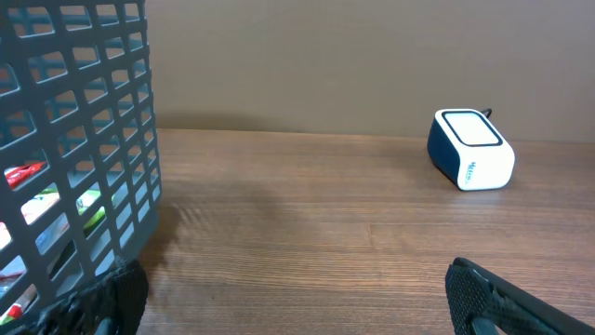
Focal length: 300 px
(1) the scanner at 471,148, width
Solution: About 0.146 metres
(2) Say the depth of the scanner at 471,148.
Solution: About 0.436 metres
